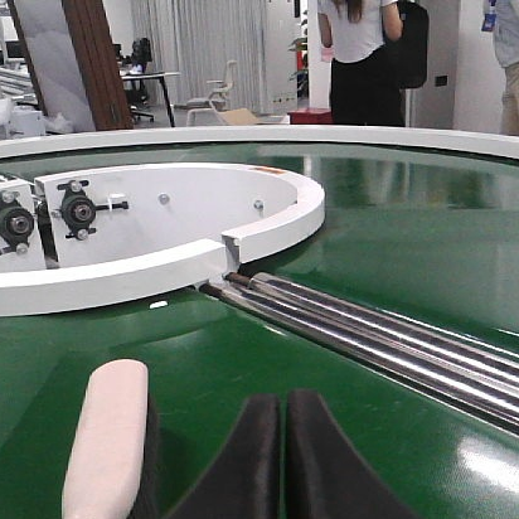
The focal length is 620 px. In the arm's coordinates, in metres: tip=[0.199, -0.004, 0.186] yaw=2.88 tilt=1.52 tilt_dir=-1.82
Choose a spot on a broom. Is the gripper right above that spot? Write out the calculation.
Broom: at (107, 454)
Going straight down, the gripper lands at: (277, 436)
Gap right in the picture ~ -0.089 m
Gap up in the picture ~ 0.154 m, after correcting for the viewing angle (in raw pixels, the point is below the landing spot)
Picture right, in the arm's axes = (cos(yaw), sin(yaw)) = (cos(2.88), sin(2.88)) = (-0.966, 0.259)
Picture up, in the arm's axes = (-sin(yaw), cos(yaw)) = (-0.259, -0.966)
Move = gap right * picture right + gap up * picture up = -0.089 * (-0.966, 0.259) + 0.154 * (-0.259, -0.966) = (0.046, -0.172) m
New position = tip + move = (0.199, -0.004) + (0.046, -0.172) = (0.245, -0.176) m
Length of the move = sqrt(0.046**2 + (-0.172)**2) = 0.178 m
Lined up (within 0.02 m)? 0.178 >= 0.02, so no
